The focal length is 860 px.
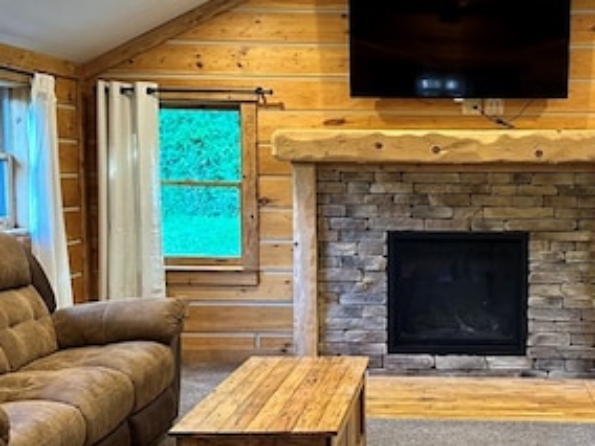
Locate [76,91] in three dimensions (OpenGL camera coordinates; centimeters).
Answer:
(-148, 90, -630)

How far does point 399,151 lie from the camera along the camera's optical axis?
5451mm

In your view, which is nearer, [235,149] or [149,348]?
[149,348]

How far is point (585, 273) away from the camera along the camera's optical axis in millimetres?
5596

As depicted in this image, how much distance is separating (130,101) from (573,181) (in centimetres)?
303

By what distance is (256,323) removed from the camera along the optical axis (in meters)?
6.26

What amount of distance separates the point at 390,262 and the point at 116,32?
2337mm

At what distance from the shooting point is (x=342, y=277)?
5.91 metres

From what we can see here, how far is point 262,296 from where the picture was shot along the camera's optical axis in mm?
6243

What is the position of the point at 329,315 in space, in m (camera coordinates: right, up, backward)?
(0.23, -0.63, -5.92)

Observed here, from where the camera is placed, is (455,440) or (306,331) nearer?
(455,440)

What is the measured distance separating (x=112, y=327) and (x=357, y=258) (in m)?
1.90

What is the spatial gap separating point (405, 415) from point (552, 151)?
1.90m

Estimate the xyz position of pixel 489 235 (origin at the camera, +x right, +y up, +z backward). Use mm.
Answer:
(1290, -84, -5695)

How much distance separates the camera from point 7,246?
455cm

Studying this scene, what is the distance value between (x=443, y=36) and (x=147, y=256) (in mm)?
2485

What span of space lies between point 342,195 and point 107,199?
5.14ft

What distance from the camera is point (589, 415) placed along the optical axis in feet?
15.2

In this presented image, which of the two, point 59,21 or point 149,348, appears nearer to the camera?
point 149,348

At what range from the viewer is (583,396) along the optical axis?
5.03 m

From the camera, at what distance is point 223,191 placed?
20.6 ft
